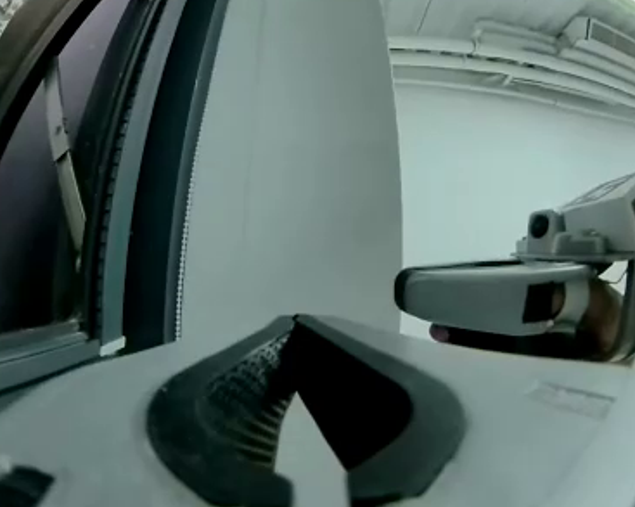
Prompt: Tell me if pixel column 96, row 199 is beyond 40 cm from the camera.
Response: No

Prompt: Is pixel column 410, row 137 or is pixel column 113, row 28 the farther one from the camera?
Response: pixel column 410, row 137

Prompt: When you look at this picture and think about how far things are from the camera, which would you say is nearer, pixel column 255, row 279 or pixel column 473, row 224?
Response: pixel column 255, row 279

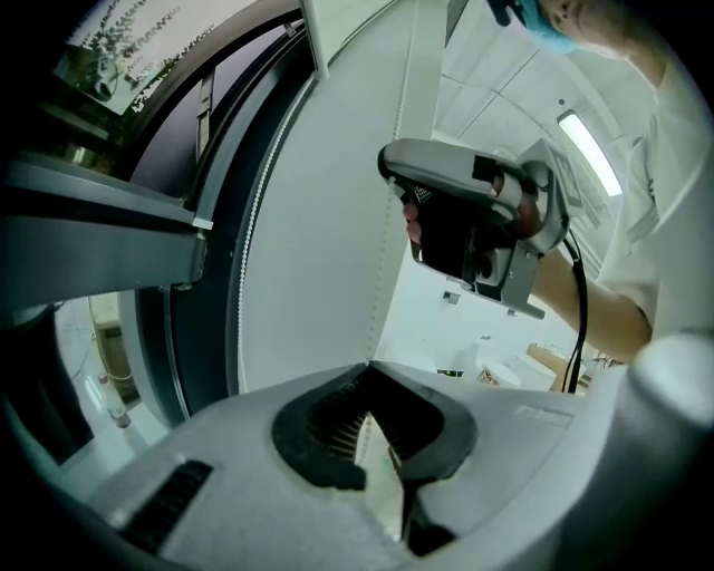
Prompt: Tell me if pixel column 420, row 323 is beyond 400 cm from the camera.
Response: No

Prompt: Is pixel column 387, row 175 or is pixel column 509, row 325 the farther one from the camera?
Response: pixel column 509, row 325

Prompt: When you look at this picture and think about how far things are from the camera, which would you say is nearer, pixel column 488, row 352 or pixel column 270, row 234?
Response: pixel column 270, row 234

